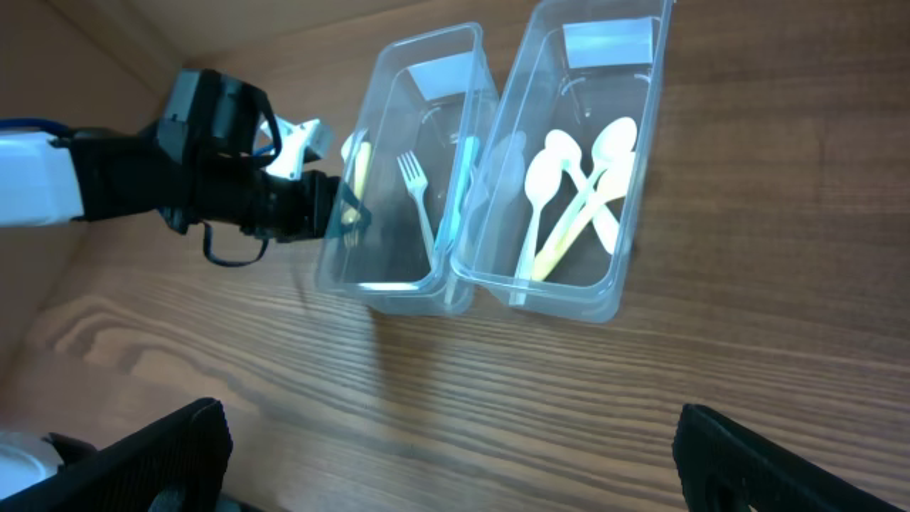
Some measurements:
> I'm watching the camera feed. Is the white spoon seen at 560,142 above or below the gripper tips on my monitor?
above
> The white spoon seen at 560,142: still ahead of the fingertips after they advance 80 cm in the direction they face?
no
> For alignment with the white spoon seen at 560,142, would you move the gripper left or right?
right
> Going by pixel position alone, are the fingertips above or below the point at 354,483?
above
